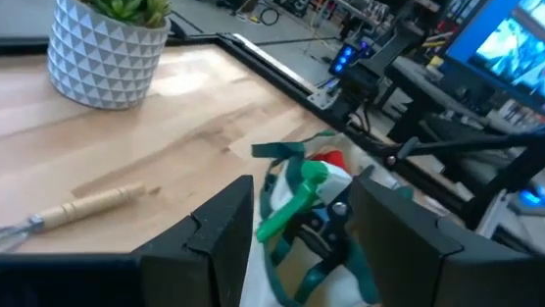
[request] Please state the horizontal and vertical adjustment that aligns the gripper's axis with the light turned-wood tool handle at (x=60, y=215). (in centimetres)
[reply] 19.5 left / 10.3 down
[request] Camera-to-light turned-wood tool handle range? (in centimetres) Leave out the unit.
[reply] 26.9
